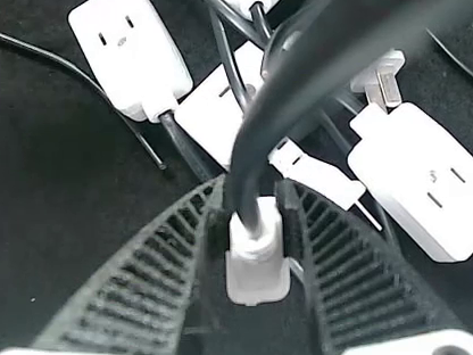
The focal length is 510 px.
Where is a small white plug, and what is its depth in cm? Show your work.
Pixel: (256, 263)
Opposite edges: (226, 251), (283, 251)
Size in the image = 283 − 226 = 57 px
Physical size ≈ 1.3 cm
Depth = focal length × physical size ÷ size in the image = 510 × 1.3 ÷ 57 = 11.6 cm
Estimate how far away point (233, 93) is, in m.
0.18
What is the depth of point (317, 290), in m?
0.10
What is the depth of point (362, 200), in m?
0.18
